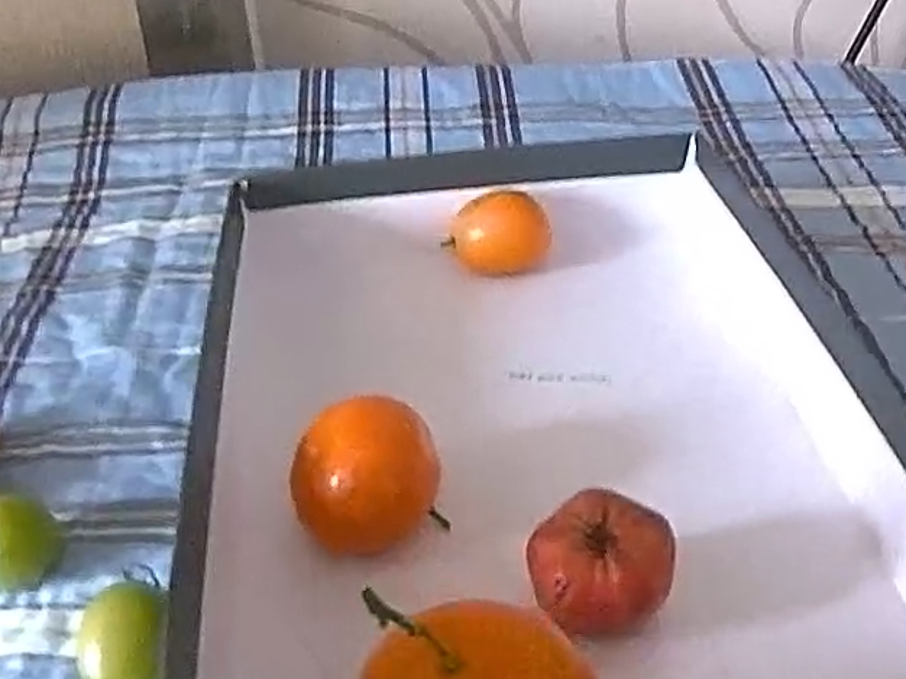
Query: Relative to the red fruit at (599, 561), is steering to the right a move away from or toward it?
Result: toward
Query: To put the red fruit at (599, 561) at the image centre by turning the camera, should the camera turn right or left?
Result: right
